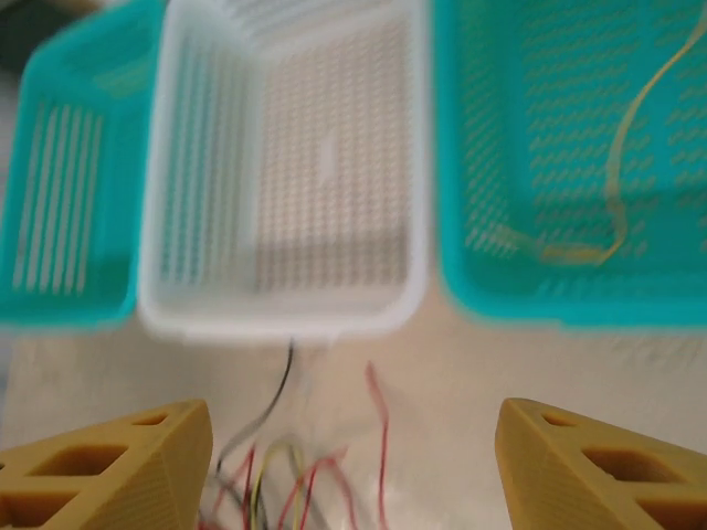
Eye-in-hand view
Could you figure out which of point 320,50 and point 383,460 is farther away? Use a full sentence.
Comparing how far point 320,50 and point 383,460 are from the camera, the farther is point 320,50.
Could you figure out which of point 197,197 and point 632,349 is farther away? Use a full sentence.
Comparing how far point 197,197 and point 632,349 are from the camera, the farther is point 197,197.
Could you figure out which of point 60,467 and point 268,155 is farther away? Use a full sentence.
Comparing how far point 60,467 and point 268,155 are from the camera, the farther is point 268,155.
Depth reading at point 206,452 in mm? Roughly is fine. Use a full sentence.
Relative to the camera, point 206,452 sits at a depth of 94 millimetres.
